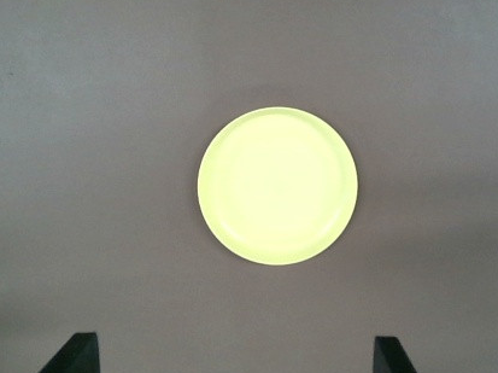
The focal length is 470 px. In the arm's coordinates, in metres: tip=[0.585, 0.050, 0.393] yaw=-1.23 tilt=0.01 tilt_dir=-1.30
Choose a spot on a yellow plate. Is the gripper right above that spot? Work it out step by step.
Yellow plate: pixel (277, 184)
Where the gripper would land: (255, 190)
Offset right in the picture ≈ 0.027 m
Offset up in the picture ≈ 0.007 m
Picture right, in the arm's axes = (cos(yaw), sin(yaw)) = (cos(-1.23), sin(-1.23)) = (0.334, -0.942)
Picture up, in the arm's axes = (-sin(yaw), cos(yaw)) = (0.942, 0.334)
Move = offset right * picture right + offset up * picture up = 0.027 * (0.334, -0.942) + 0.007 * (0.942, 0.334) = (0.016, -0.023) m
New position = tip + move = (0.585, 0.050) + (0.016, -0.023) = (0.601, 0.027) m
Distance to move = sqrt(0.016^2 + (-0.023)^2) = 0.028 m
Lined up (within 0.02 m)? 0.028 >= 0.02, so no
